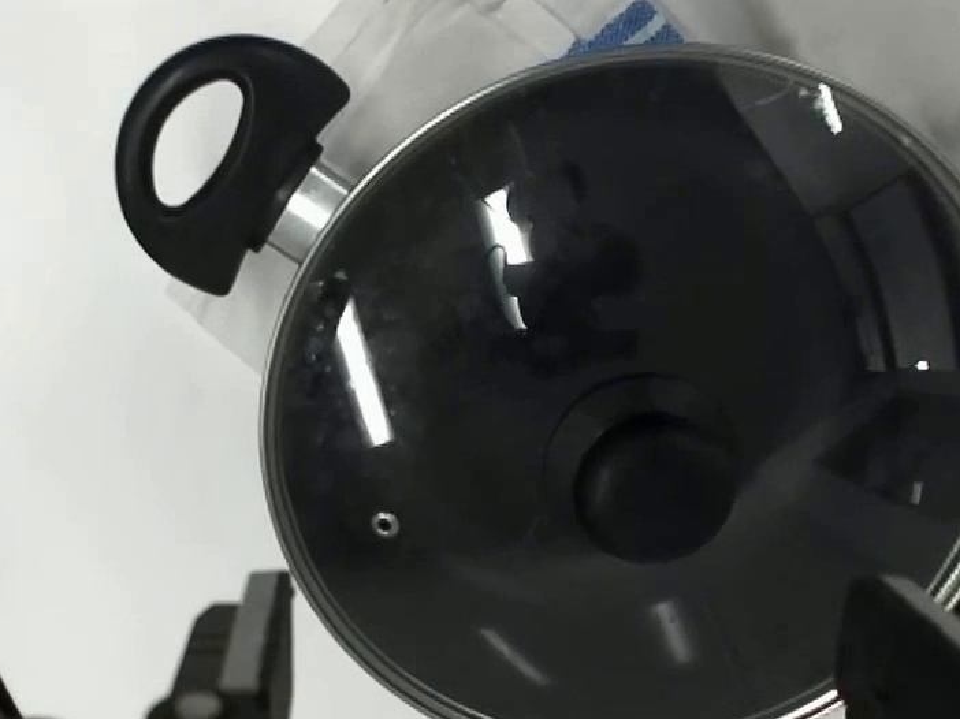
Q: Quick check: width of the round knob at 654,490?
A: Maybe 43 mm.
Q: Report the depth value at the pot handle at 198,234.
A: Its depth is about 321 mm.
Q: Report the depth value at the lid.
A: Close to 304 mm.
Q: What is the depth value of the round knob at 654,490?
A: That's 283 mm.
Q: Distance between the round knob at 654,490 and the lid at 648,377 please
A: Straight line: 40 mm.
